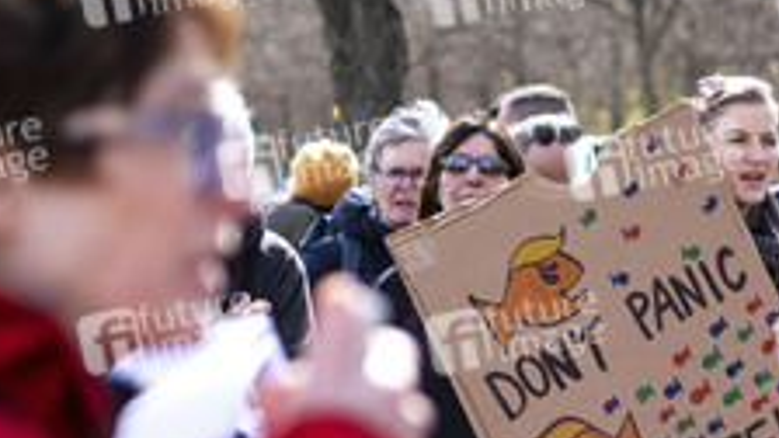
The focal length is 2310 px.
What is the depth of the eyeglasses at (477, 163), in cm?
502.0
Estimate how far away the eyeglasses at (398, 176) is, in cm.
530.0
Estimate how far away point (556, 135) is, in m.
5.697
